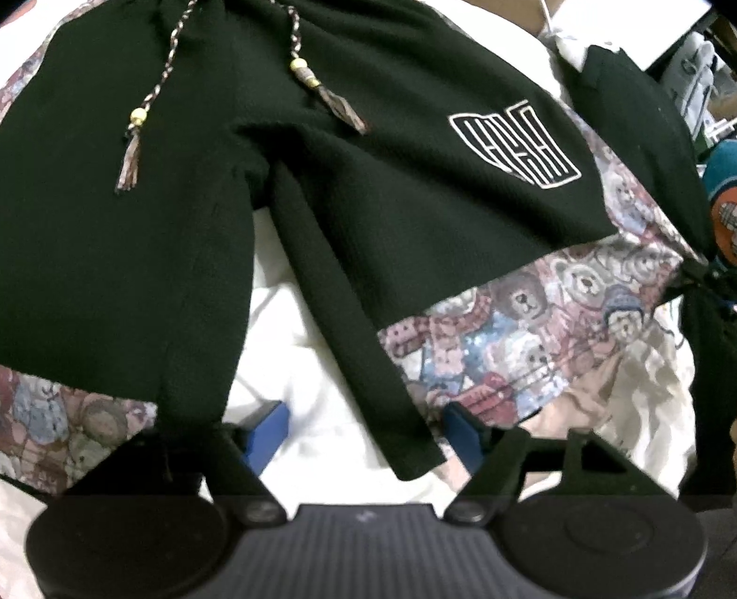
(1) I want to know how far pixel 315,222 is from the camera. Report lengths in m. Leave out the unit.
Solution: 0.16
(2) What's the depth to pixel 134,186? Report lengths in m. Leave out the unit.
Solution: 0.15
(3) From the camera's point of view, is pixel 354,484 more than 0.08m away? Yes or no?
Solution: yes
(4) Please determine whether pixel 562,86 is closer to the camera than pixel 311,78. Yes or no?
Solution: no
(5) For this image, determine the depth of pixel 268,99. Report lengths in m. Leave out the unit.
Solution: 0.18
